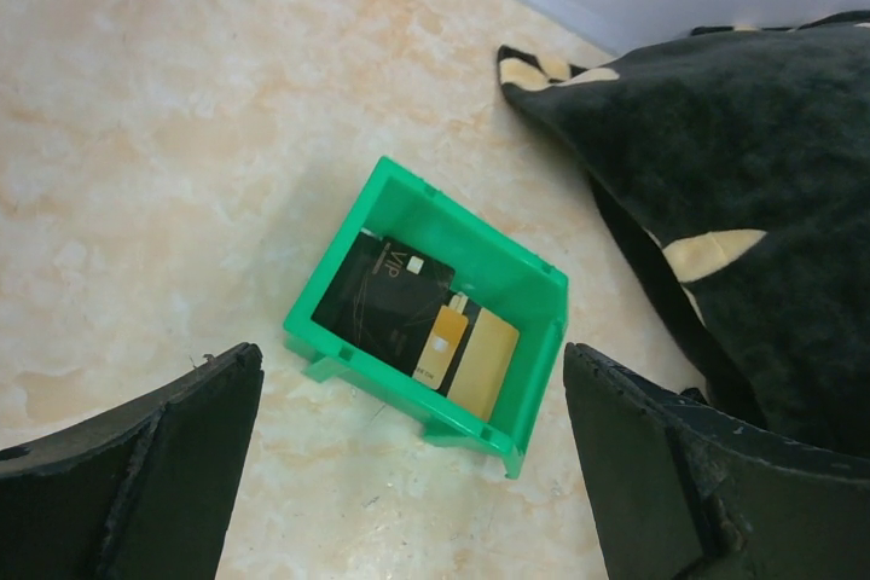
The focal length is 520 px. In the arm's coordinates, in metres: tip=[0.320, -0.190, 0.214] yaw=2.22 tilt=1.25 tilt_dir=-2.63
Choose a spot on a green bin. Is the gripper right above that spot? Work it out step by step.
Green bin: pixel (404, 210)
Spot straight below the gripper: (286, 422)
Offset right in the image: about 0.051 m
Offset up in the image: about 0.127 m
Image right, in the arm's axes = (cos(yaw), sin(yaw)) = (cos(2.22), sin(2.22)) = (-0.605, 0.797)
Image up, in the arm's axes = (-sin(yaw), cos(yaw)) = (-0.797, -0.605)
Move = offset right * image right + offset up * image up = 0.051 * (-0.605, 0.797) + 0.127 * (-0.797, -0.605) = (-0.132, -0.036) m
Target = tip + move = (0.320, -0.190) + (-0.132, -0.036) = (0.188, -0.226) m
Distance to move = sqrt((-0.132)^2 + (-0.036)^2) = 0.137 m
Lined up (within 0.02 m)? 0.137 >= 0.02, so no
